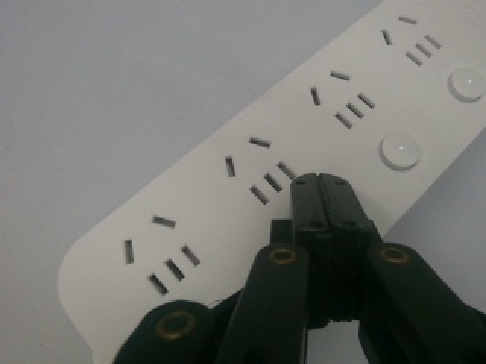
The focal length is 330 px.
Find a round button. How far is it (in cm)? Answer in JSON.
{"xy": [400, 150], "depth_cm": 11.9}
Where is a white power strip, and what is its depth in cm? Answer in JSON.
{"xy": [210, 197], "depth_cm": 11.1}
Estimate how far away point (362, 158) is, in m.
0.119
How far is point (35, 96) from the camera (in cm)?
15.4
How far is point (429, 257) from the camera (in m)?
0.141
